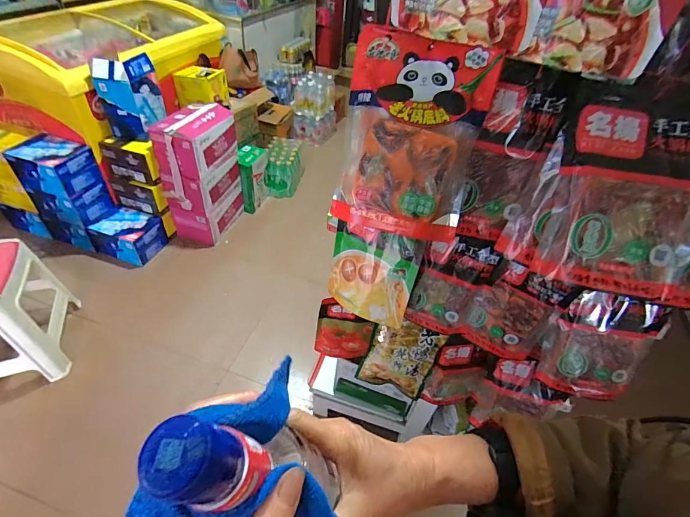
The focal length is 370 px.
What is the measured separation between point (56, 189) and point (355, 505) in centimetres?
187.5

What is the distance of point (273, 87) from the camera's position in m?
2.53

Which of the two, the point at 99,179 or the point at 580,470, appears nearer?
the point at 580,470

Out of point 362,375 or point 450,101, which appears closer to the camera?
point 450,101

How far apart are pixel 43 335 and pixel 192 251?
0.73m

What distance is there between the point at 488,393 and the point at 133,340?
135.4 centimetres

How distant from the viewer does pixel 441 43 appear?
46.7 cm

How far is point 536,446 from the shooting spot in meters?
0.30

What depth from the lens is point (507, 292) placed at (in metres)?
0.68

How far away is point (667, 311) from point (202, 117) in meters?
1.73

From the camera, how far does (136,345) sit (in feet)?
4.87

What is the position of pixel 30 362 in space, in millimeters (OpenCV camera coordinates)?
(-1091, 360, 1266)

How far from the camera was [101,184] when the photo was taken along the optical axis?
1.73 m

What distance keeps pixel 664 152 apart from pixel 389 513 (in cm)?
51.1

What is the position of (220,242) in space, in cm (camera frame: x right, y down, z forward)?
(-64.7, -8.6, 190.1)

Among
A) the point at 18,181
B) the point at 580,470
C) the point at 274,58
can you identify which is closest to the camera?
the point at 580,470

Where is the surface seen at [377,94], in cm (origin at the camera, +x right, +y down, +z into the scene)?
(4.2, -21.7, 48.3)

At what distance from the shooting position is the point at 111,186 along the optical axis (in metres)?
1.76

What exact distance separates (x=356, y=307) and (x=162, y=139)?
139.5 centimetres

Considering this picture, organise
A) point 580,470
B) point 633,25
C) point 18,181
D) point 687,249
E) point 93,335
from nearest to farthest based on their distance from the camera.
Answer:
point 580,470
point 633,25
point 687,249
point 93,335
point 18,181

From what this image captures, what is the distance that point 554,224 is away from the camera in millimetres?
488

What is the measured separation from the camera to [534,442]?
30.6 cm
